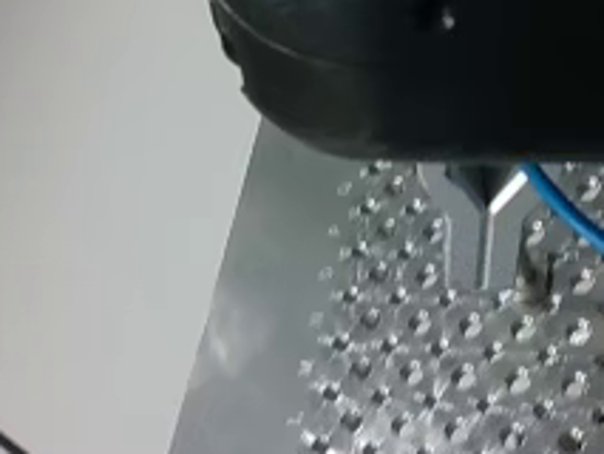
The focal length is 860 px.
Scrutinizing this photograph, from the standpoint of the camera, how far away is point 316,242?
0.361 m

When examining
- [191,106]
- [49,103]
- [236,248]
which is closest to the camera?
[236,248]

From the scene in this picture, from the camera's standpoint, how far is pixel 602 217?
316mm

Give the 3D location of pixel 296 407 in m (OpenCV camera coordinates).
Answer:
(-0.002, 0.068, 0.330)

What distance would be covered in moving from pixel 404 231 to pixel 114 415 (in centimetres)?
98.5

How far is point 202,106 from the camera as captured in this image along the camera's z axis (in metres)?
1.459

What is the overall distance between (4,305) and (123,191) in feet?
0.808

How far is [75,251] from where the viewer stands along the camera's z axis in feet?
4.621

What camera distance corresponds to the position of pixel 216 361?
35.3 cm

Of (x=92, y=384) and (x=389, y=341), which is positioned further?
(x=92, y=384)

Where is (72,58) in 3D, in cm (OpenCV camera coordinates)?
(-40.6, -30.2, 160.9)

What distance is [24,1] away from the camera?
1725mm

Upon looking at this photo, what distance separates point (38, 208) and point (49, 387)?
31.7 cm

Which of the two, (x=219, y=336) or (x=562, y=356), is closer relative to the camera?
(x=562, y=356)

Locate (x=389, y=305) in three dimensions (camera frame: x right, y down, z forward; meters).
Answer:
(0.034, 0.030, 0.335)

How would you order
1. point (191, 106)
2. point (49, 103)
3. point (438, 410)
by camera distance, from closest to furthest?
point (438, 410)
point (191, 106)
point (49, 103)

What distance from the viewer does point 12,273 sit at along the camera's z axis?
1.426m

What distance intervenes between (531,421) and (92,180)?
125.0cm

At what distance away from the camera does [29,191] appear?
1496 millimetres

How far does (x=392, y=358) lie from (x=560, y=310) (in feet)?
0.214

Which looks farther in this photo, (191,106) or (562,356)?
(191,106)

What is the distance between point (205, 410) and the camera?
34.4cm

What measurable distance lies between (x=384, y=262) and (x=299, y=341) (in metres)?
0.046
